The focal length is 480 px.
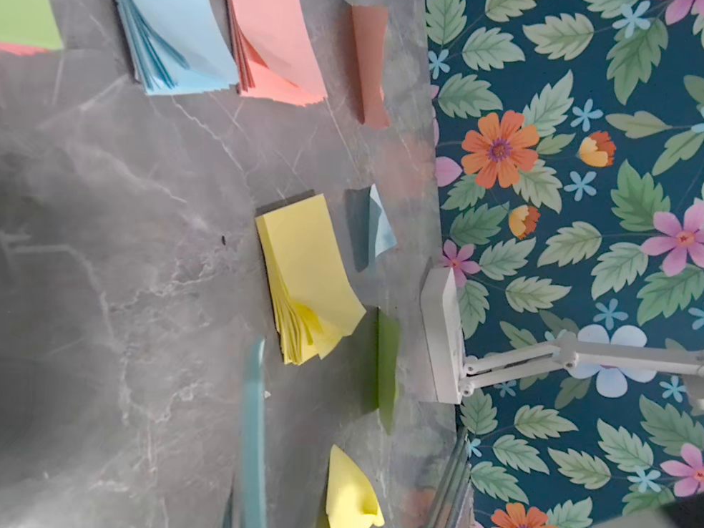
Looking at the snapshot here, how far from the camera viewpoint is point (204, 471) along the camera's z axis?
0.608ft

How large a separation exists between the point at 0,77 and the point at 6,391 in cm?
8.2

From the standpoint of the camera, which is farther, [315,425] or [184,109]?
[315,425]

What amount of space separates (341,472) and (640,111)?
1.756 ft

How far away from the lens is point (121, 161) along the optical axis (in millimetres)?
159

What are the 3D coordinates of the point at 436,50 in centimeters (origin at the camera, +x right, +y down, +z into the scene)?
(9.9, -25.7, 68.7)

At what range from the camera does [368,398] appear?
14.59 inches

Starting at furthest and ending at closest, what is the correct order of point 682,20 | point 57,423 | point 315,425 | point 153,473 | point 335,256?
point 682,20 → point 335,256 → point 315,425 → point 153,473 → point 57,423

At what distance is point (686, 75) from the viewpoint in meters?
0.617

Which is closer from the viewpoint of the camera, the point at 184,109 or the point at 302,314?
the point at 184,109

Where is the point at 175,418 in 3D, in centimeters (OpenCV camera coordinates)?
(-6.8, 5.6, 17.2)

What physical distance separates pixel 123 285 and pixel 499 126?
60.7cm

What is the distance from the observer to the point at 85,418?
13.4cm

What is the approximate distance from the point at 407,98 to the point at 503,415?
44.2 cm

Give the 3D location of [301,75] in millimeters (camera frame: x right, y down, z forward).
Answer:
(-30, -96, 272)

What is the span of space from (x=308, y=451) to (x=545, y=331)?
50.5 cm

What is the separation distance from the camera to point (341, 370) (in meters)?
0.327

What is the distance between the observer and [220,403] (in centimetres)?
19.9

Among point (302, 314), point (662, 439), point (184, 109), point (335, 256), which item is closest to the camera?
point (184, 109)

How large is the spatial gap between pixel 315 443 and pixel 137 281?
166 mm

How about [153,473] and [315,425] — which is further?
[315,425]

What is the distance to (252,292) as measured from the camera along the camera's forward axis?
0.232m

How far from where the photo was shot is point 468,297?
2.369 feet
